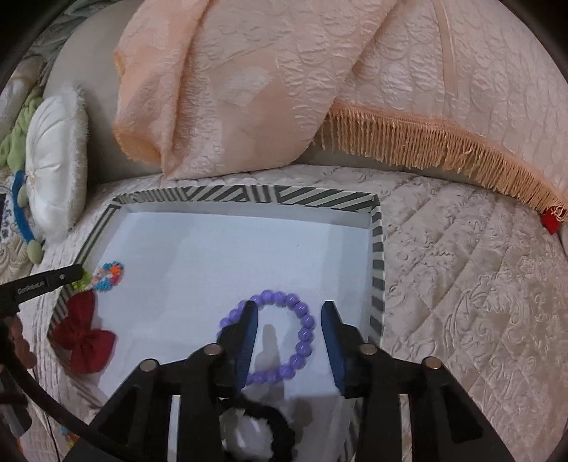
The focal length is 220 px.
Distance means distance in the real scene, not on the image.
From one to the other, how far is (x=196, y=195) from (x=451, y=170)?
276 millimetres

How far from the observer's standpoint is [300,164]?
0.802 ft

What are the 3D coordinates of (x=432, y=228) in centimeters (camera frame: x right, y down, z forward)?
(13.4, -2.2, 16.6)

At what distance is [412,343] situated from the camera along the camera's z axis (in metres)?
0.12

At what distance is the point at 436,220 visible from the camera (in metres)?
0.17

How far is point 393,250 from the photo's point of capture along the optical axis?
0.534 ft

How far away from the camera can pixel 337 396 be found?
11.1 centimetres

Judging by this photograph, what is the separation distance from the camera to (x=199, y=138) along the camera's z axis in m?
0.24

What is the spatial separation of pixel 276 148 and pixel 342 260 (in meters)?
0.14

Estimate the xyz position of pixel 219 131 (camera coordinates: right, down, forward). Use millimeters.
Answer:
(-78, -142, 221)

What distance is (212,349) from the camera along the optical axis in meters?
0.07

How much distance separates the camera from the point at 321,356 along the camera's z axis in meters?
0.13

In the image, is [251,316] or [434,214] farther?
[434,214]

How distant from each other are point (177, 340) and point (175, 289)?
4.7 centimetres

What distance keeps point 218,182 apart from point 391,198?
20.3 centimetres

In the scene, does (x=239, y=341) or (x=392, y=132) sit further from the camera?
(x=392, y=132)

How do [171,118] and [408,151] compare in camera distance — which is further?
[171,118]
